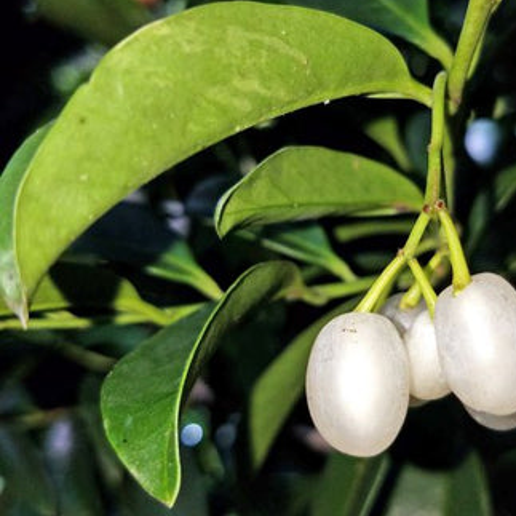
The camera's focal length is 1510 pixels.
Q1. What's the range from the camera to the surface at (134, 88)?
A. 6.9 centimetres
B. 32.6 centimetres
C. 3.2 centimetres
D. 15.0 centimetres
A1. D

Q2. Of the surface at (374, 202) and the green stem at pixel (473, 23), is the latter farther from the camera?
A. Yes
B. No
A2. B

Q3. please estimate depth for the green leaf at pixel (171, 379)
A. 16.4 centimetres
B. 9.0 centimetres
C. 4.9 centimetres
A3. A

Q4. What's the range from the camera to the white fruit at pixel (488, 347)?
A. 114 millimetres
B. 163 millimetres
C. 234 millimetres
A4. B

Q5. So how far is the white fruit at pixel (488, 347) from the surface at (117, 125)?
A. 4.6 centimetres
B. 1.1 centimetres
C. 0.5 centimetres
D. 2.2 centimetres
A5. A

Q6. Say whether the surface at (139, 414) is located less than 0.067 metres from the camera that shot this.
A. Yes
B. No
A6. B

